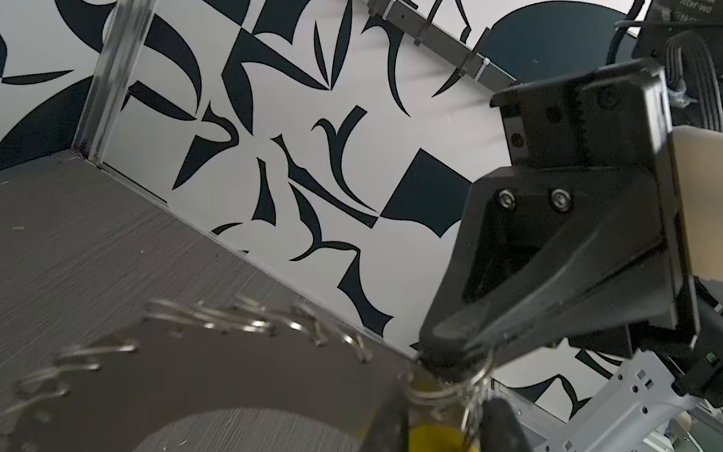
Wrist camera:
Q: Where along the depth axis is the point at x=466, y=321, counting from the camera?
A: 11.0 cm
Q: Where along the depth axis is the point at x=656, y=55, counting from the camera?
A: 17.2 cm
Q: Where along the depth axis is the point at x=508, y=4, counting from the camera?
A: 58.7 cm
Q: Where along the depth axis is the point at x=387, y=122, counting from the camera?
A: 70.2 cm
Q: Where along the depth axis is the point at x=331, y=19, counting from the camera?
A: 66.4 cm
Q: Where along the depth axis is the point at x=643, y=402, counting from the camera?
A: 42.6 cm
